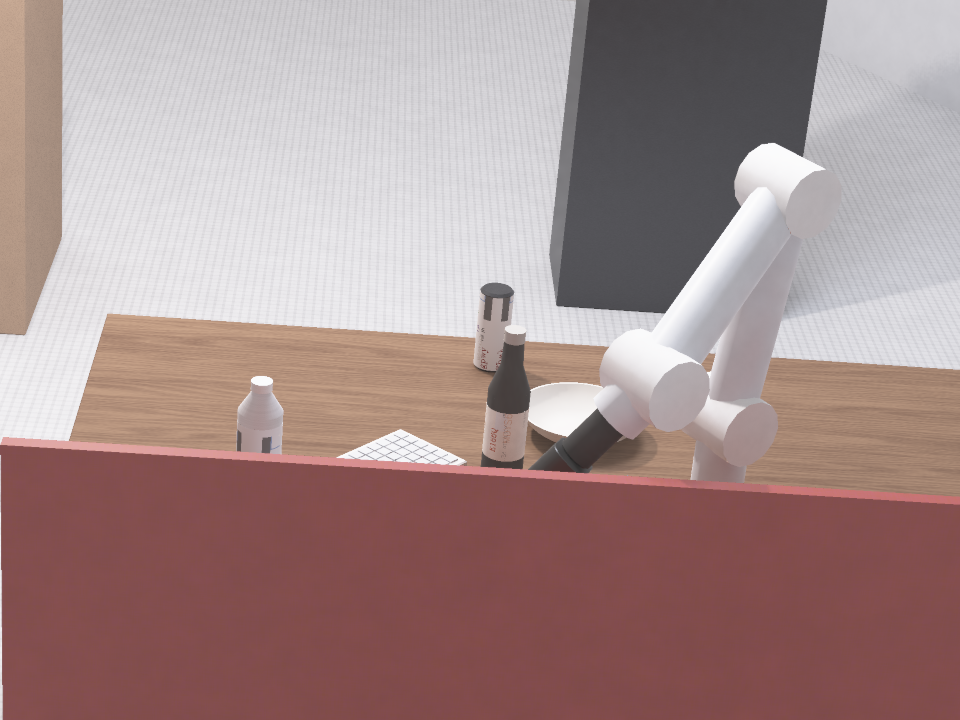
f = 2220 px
In the actual world, the point at (46, 404) is how far from the can at (492, 325)? [meters] Answer in JSON. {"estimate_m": 1.5}
In the actual world, the bottle at (260, 419) is how far from the point at (384, 37)? [meters] Answer in JSON. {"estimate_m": 4.2}
In the actual world, the point at (143, 106) is how far from the point at (369, 595)? [meters] Answer in JSON. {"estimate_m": 3.8}
In the actual world, the point at (560, 435) is how far from the point at (330, 279)? [meters] Answer in JSON. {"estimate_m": 2.1}
Report the depth value at the point at (143, 106). [meters] Answer in JSON. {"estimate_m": 6.3}
Can you tell how far the can at (492, 325) is from the camera? [meters] Answer in JSON. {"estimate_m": 3.4}
